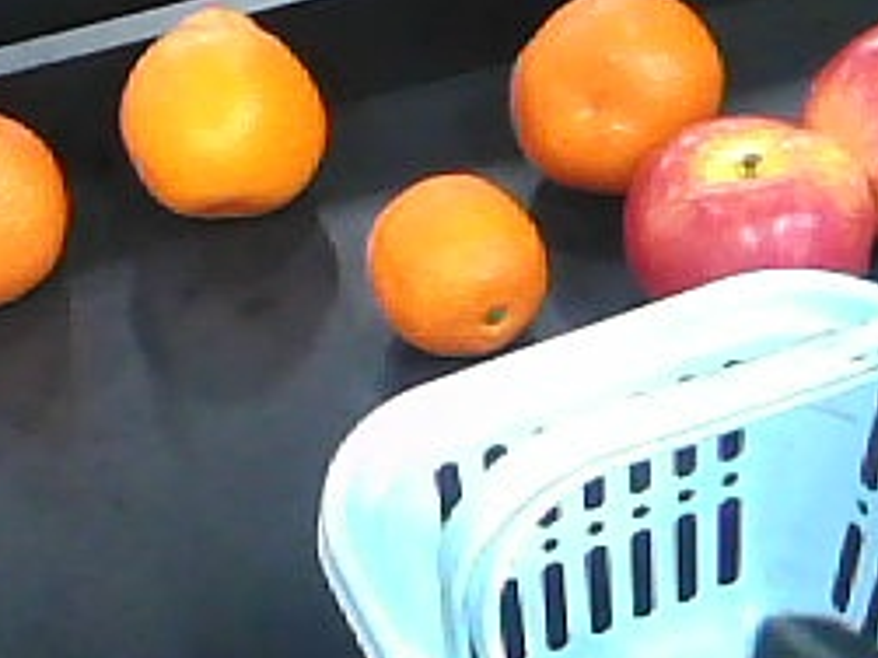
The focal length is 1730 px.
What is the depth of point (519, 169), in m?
0.81
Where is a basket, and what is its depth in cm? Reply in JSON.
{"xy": [704, 495], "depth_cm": 57.8}
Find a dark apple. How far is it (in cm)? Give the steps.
Pixel: (743, 190)
Opposite edges: (625, 214), (869, 185)
Span in the image = sqrt((869 - 625)^2 + (214 - 185)^2) = 246 px
True span: about 9.0 cm
Distance = focal length * true span / span in the image = 1730 * 9.0 / 246 = 63.3 cm
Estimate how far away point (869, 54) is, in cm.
69.7
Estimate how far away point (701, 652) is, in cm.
60.4
